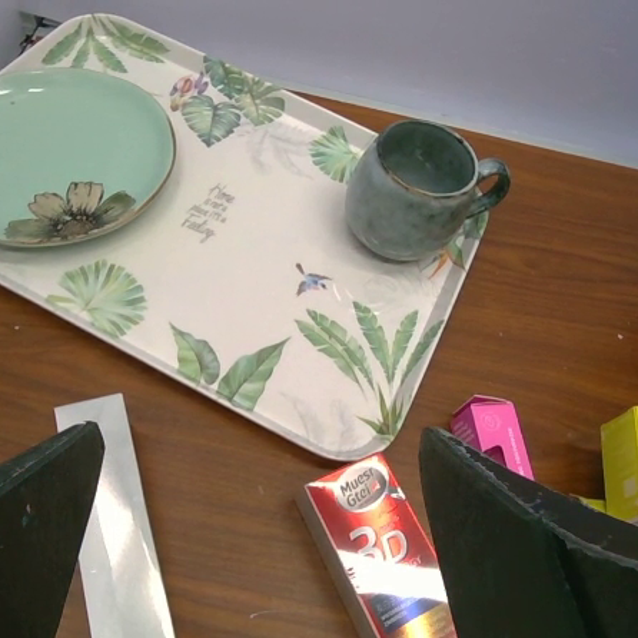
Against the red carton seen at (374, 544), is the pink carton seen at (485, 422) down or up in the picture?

Up

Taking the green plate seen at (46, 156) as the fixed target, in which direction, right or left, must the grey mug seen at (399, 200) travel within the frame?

Left

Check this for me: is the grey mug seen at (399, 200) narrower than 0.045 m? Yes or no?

No

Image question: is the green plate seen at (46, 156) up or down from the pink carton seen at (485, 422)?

Up

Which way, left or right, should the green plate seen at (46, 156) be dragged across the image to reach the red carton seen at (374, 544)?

Right

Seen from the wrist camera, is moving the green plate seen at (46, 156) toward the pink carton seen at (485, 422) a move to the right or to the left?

Right

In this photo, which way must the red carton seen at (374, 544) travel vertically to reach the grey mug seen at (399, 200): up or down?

Up

